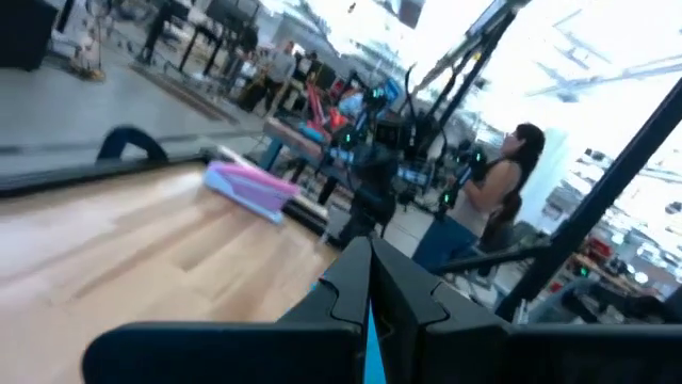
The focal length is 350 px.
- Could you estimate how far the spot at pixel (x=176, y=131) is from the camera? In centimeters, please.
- Approximately 328.3 centimetres
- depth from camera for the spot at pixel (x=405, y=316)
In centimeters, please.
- Approximately 6.8 centimetres
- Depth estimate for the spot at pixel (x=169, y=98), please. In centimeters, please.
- Approximately 402.4 centimetres
